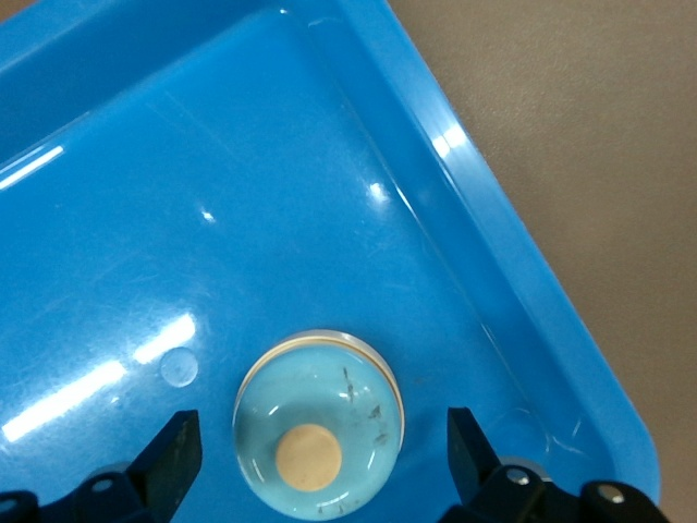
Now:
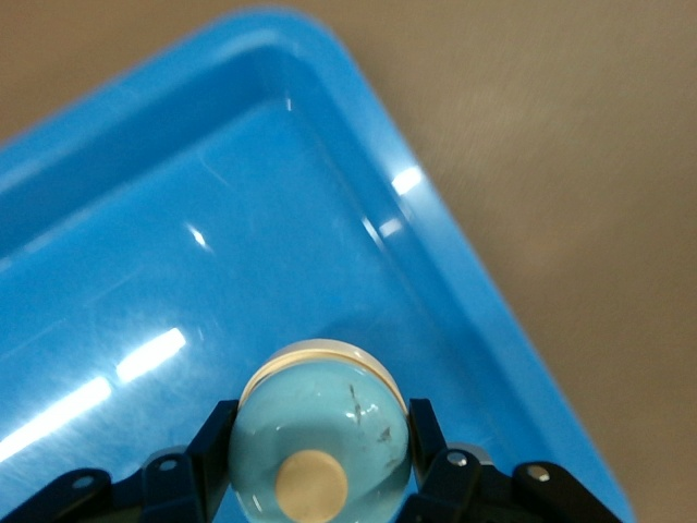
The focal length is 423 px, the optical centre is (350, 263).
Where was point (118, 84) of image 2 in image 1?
out of view
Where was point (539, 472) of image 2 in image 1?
on the gripper
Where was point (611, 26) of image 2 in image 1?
out of view
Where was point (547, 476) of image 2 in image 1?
on the gripper
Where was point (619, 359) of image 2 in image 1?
[639, 295]
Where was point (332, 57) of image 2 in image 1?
out of view
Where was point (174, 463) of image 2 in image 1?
on the gripper
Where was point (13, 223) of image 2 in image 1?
out of view
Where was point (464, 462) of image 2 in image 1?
on the gripper
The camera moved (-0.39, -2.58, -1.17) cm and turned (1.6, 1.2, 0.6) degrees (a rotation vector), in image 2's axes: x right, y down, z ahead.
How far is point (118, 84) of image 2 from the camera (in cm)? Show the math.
Match in image 1: out of view, so can't triangulate
Estimated depth ≈ 15.4 cm
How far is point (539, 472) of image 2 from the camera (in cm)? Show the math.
Match in image 1: it moves with the camera, so can't triangulate
Estimated depth ≈ 10.3 cm
